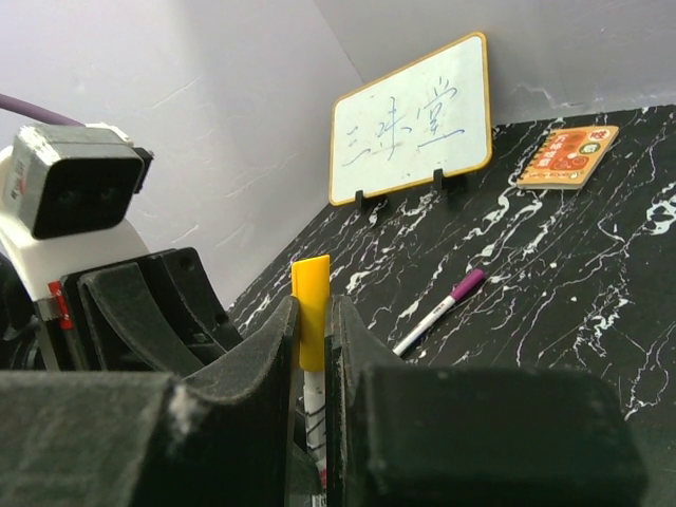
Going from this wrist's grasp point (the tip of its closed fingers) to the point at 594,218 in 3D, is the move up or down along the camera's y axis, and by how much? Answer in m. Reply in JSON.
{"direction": "up", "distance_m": 0.056}

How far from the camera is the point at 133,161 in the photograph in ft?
0.58

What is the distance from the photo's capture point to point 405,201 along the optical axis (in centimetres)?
65.6

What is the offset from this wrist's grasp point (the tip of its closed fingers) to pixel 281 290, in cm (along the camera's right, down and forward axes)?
(-8.6, 3.8, 53.3)

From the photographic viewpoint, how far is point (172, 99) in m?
0.69

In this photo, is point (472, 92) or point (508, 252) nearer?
point (508, 252)

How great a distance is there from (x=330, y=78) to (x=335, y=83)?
0.59 inches

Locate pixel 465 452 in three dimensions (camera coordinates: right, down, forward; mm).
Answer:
(9, 14, 30)

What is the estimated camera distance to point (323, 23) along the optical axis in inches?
31.24

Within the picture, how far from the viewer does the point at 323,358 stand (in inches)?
5.77

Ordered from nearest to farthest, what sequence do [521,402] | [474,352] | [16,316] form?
1. [521,402]
2. [16,316]
3. [474,352]

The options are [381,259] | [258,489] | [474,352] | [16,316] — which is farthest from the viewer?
[381,259]

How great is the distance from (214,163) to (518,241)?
0.53m

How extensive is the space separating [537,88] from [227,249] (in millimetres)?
574

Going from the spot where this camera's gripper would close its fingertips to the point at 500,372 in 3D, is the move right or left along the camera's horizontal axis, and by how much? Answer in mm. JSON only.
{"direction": "right", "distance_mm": 22}

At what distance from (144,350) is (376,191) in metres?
0.55

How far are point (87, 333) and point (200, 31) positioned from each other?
67.7cm

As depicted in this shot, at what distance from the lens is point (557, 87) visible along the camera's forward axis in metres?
0.57

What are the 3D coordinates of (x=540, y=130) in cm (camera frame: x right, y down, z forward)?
(28.2, -17.8, 57.8)

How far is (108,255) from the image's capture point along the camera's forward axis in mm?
192

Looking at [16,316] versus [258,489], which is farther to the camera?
[16,316]

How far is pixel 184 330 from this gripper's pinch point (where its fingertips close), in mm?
75

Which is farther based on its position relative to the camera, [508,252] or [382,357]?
[508,252]

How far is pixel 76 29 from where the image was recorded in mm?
605

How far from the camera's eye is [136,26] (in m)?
0.64

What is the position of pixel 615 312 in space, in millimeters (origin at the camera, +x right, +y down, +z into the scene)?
(222, 44, 330)

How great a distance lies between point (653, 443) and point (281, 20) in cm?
79.7
